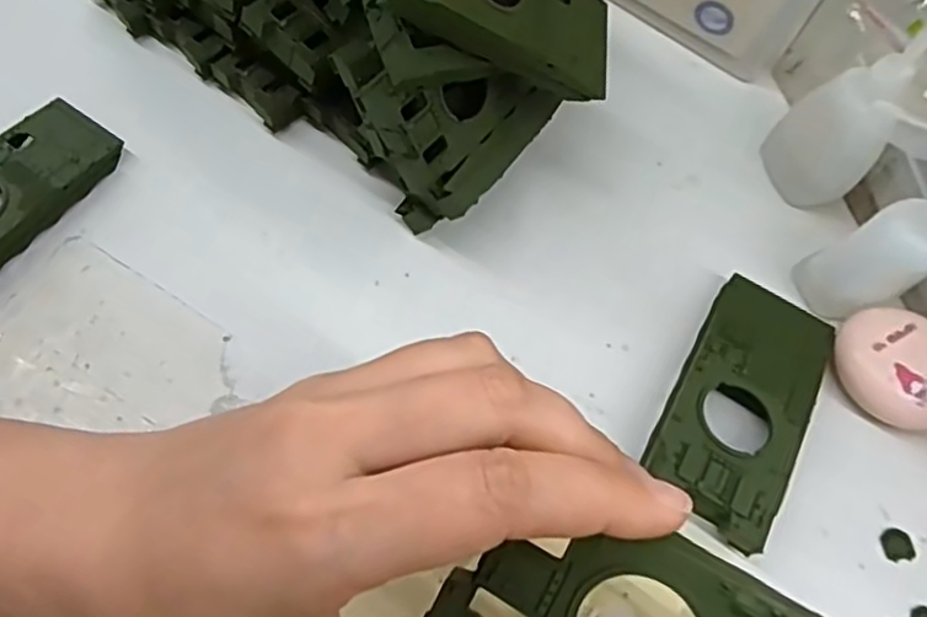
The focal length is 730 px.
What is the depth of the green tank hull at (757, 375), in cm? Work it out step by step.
Opposite edges: (793, 305), (695, 514)
Real span ≈ 9.3 cm
Span in the image = sqrt((793 - 695)^2 + (514 - 305)^2) = 231 px
Distance from the camera = focal length * real span / span in the image = 730 * 9.3 / 231 = 29.4 cm
